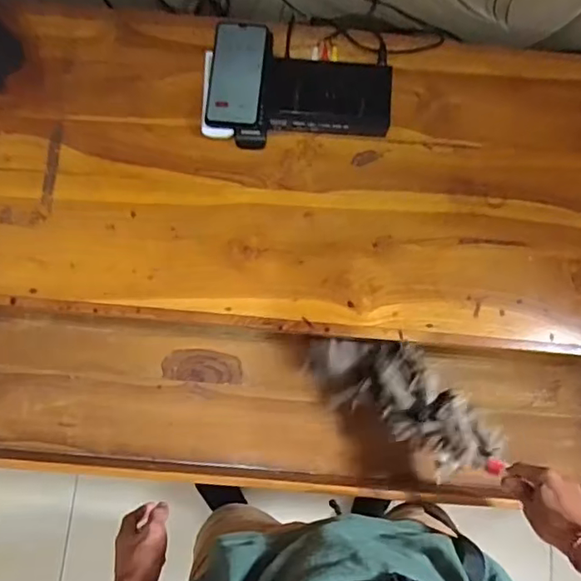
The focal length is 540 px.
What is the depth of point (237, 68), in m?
0.753
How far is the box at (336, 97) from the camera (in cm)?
76.2
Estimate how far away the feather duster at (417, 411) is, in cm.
76.3
